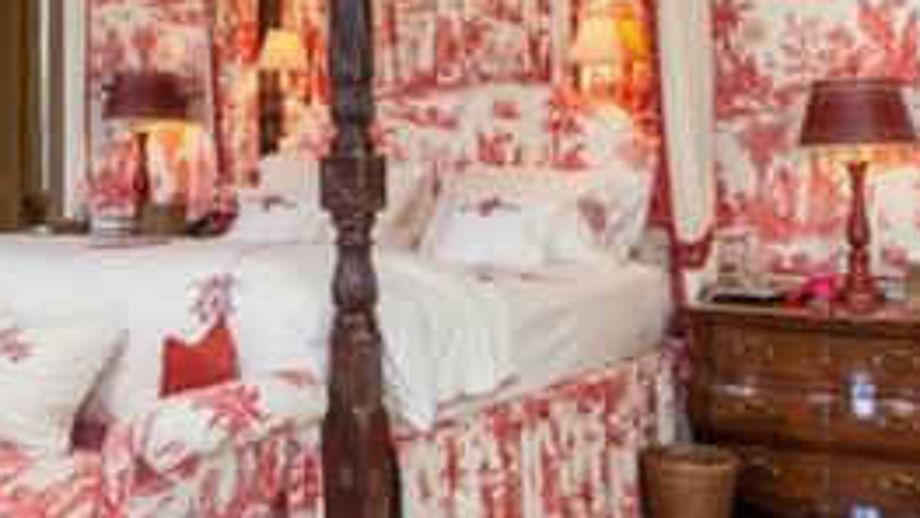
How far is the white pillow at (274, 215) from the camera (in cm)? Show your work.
Opposite edges: (234, 216), (325, 226)
Actual size ≈ 31.7 cm
Size in the image = sqrt((325 - 234)^2 + (226 - 216)^2) = 92 px
Focal length ≈ 1480 px
Distance from the camera = focal length * actual size / size in the image = 1480 * 31.7 / 92 = 510.0 cm
